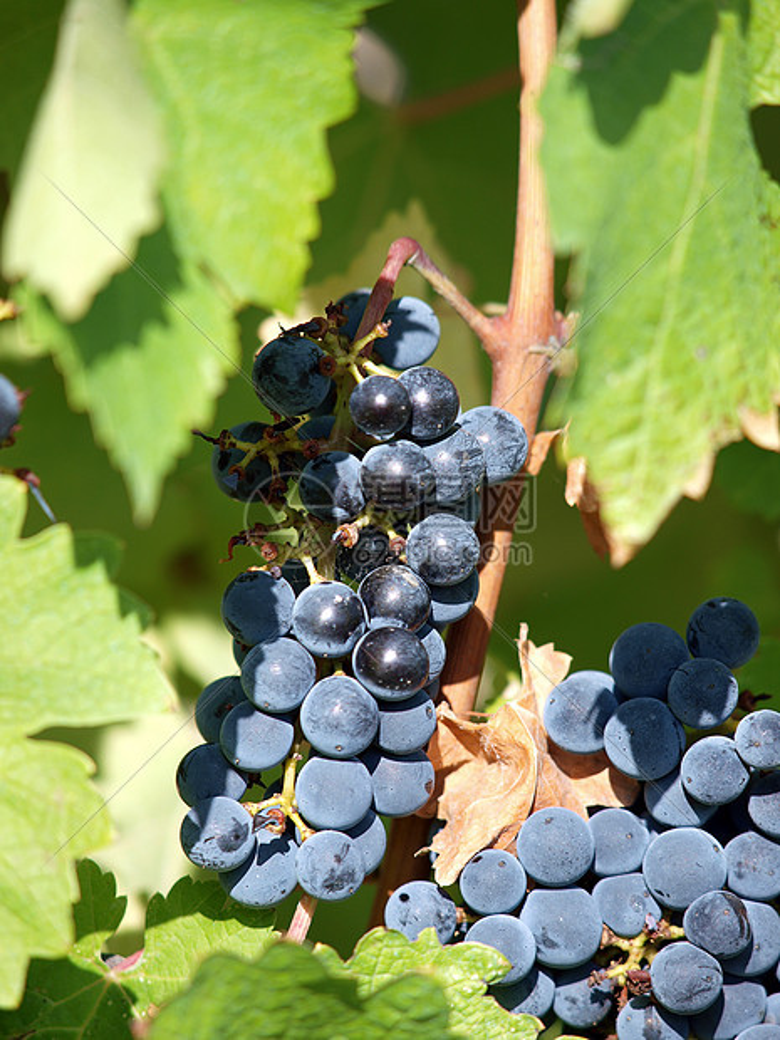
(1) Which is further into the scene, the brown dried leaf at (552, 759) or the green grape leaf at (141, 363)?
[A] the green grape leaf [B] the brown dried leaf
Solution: B
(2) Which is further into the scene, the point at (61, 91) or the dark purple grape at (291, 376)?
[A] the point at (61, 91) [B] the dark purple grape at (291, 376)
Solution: B
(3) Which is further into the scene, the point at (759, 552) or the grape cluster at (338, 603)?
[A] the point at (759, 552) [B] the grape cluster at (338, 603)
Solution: A
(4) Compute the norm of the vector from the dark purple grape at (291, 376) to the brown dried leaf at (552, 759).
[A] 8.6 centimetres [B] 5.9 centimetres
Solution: A
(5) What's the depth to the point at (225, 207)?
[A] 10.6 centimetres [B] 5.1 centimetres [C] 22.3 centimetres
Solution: C
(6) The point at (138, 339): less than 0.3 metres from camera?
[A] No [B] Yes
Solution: B
